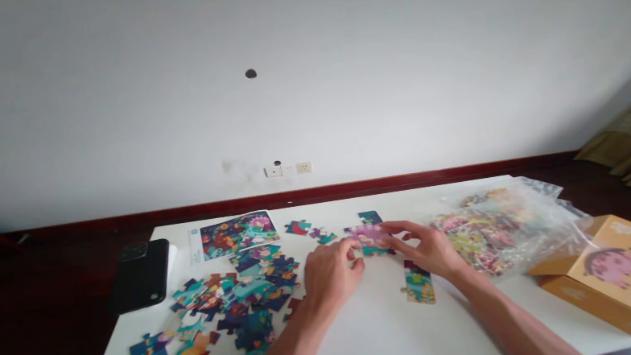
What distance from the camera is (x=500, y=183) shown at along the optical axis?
0.574 meters

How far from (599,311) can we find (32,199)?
92.89 inches

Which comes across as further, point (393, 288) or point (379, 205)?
point (379, 205)

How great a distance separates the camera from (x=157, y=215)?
1565mm

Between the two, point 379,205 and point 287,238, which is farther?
point 379,205

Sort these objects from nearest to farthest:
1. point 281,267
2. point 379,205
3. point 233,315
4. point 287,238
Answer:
point 233,315, point 281,267, point 287,238, point 379,205

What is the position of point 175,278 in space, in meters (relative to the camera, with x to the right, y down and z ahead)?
(-0.258, 0.247, 0.429)

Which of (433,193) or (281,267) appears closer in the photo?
(281,267)

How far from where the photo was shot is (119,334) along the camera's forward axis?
0.349 m

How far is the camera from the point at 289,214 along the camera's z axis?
0.572 metres

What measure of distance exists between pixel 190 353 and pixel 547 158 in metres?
2.578

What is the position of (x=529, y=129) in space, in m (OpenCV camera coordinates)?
(1.360, -0.391, 1.640)

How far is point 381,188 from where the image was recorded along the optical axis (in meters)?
1.937

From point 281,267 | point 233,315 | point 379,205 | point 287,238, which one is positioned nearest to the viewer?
point 233,315

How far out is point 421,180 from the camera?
1929mm

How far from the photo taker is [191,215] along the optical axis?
1.661 meters

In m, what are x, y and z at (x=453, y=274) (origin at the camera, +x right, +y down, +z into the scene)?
(0.205, 0.190, 0.343)

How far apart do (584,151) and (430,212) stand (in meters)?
2.190

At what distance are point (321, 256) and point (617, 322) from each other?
0.425m

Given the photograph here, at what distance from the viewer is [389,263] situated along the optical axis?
1.398 ft

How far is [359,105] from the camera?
1.465m

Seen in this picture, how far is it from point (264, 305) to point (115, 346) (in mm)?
231

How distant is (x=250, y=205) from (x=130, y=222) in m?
0.764
